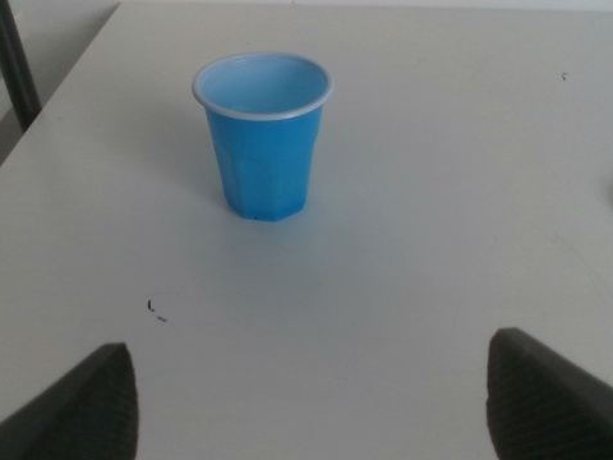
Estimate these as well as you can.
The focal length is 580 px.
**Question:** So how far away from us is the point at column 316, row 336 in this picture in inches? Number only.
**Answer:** 11.0

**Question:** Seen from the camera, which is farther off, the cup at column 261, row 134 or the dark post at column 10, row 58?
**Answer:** dark post

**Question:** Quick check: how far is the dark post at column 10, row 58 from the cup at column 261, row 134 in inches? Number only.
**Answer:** 8.9

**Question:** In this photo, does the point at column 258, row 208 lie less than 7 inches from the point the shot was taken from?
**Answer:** No.

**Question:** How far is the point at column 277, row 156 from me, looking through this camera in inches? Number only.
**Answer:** 12.2

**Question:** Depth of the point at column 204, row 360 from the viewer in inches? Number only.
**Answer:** 10.6

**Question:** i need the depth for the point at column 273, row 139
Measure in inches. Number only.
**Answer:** 11.7

